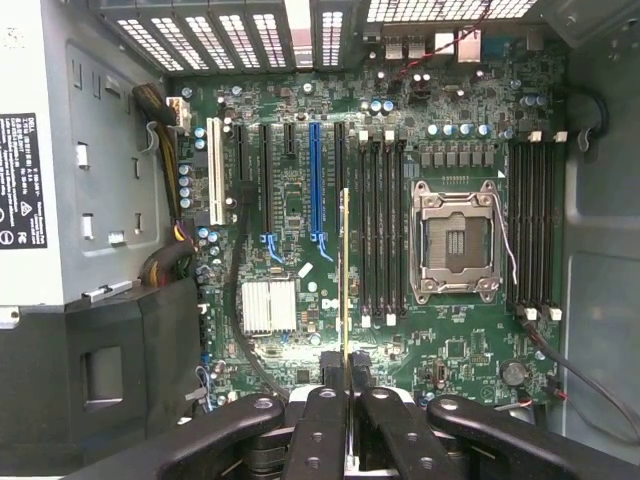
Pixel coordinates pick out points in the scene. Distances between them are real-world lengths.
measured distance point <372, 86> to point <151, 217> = 205 mm
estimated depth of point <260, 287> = 332 mm
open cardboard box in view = False
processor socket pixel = <455, 245>
